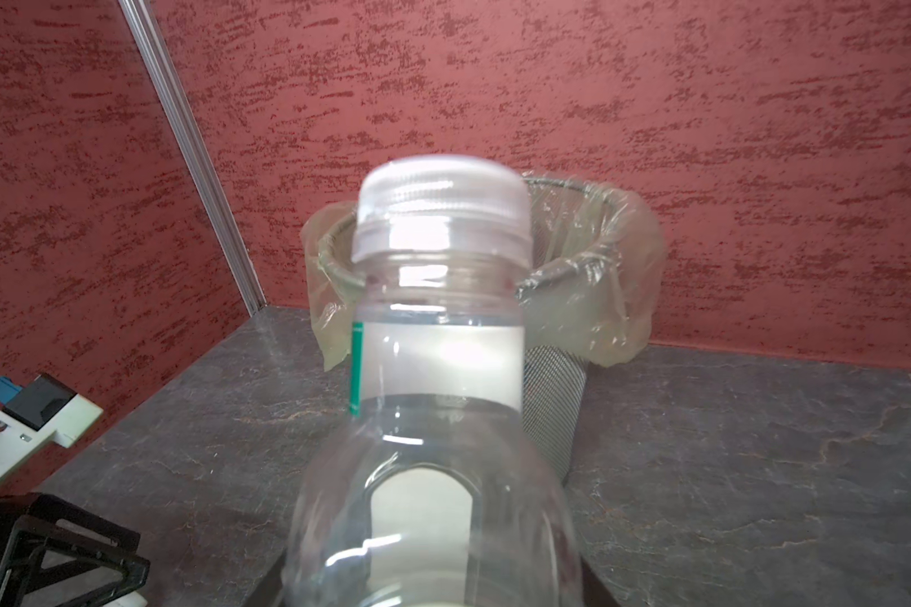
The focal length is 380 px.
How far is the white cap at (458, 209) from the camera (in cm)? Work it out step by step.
Real span: about 3.6 cm
Endpoints: (357, 207), (529, 212)
Span in the image = sqrt((529 - 357)^2 + (212 - 207)^2) = 172 px
Depth = focal length * real span / span in the image = 380 * 3.6 / 172 = 8.0 cm
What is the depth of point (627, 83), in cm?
46.3
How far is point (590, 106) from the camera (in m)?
0.488
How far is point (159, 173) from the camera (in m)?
0.726
